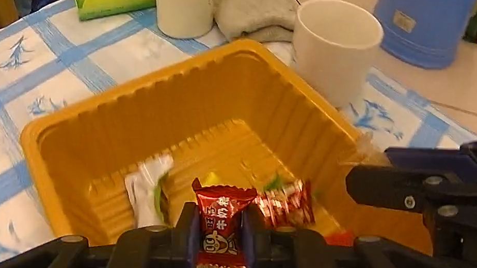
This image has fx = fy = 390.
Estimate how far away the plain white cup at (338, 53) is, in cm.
35.8
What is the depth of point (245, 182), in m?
0.312
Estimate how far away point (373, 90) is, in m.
0.399
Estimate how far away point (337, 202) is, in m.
0.285
